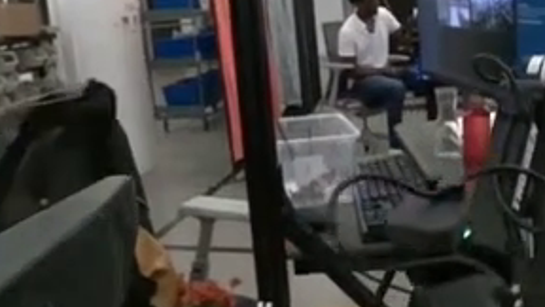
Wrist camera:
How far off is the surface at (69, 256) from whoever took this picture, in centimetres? I'd estimate 8.1cm.
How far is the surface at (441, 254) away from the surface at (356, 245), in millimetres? Around 673mm, point to point.
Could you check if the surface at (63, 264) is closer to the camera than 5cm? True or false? False
